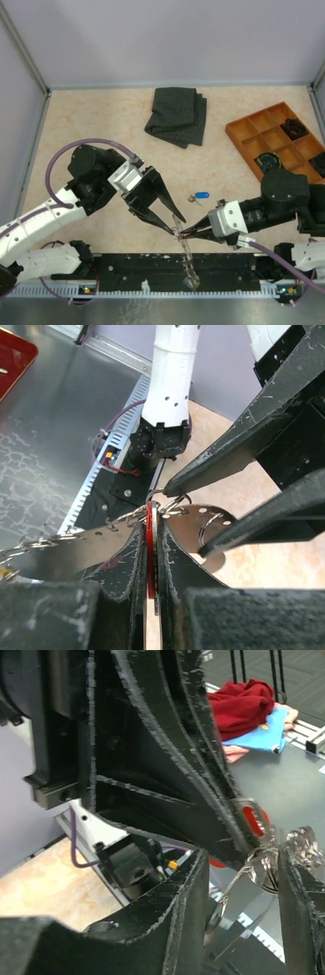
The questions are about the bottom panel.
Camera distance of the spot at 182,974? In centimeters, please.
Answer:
8.5 cm
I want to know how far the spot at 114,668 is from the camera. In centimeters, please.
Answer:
14.6 cm
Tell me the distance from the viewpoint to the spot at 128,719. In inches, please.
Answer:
6.4 in
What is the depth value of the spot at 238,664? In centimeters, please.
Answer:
241.9 cm
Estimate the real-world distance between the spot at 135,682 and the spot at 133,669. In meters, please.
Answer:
0.005 m
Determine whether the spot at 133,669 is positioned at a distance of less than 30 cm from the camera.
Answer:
Yes
